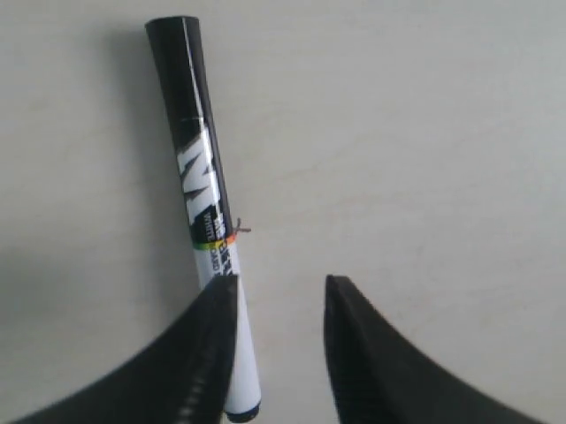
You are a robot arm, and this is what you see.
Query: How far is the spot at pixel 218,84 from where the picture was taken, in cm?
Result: ~15.3 centimetres
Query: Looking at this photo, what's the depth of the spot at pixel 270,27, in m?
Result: ~0.152 metres
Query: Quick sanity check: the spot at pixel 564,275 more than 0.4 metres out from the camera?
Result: No
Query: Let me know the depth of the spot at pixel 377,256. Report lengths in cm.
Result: ~17.2 centimetres
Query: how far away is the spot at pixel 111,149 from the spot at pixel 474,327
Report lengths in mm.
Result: ~160 millimetres
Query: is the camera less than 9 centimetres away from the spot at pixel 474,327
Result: No
